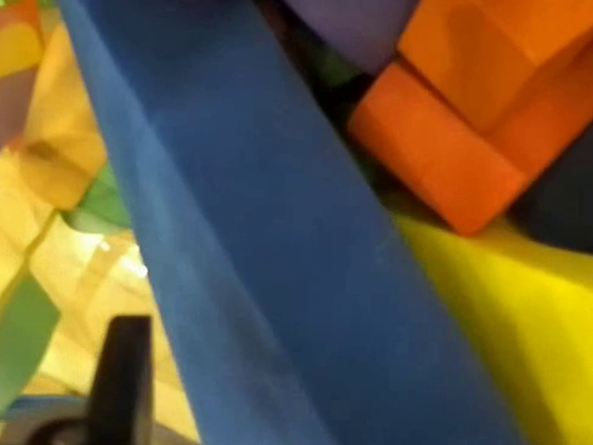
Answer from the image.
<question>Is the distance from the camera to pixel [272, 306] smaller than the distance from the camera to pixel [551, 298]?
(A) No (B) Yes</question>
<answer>B</answer>
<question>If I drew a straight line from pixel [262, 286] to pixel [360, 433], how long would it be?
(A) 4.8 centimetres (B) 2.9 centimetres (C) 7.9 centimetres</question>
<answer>B</answer>
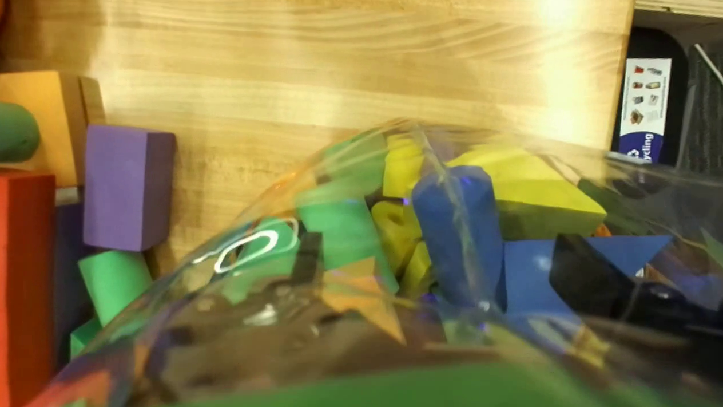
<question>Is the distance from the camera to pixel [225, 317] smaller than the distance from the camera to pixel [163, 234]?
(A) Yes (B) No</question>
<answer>A</answer>
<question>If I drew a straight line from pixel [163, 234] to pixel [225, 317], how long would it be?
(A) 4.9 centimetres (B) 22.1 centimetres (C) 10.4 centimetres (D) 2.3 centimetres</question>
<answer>B</answer>
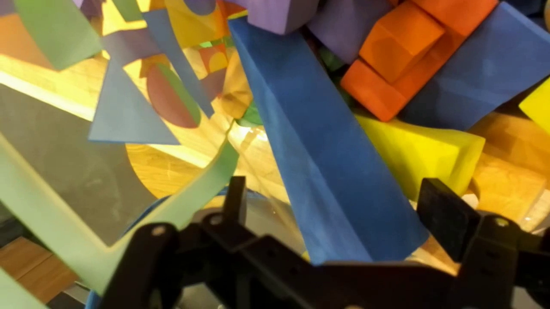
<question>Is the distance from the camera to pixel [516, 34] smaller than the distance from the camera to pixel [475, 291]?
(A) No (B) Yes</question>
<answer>A</answer>
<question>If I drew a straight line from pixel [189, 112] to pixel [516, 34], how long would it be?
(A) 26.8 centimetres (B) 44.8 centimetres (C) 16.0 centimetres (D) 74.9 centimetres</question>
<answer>C</answer>
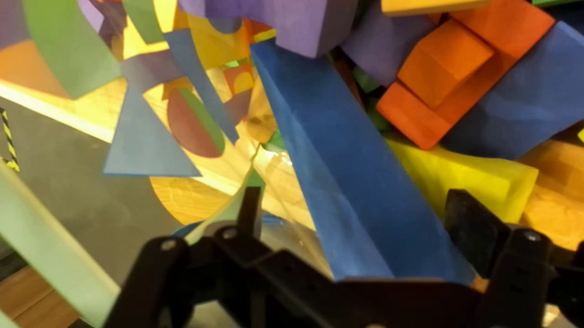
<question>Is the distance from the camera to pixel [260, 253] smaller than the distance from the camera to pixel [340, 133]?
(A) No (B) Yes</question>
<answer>B</answer>
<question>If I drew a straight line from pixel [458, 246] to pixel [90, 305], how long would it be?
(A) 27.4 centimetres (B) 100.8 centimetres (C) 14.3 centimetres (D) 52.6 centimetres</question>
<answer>C</answer>
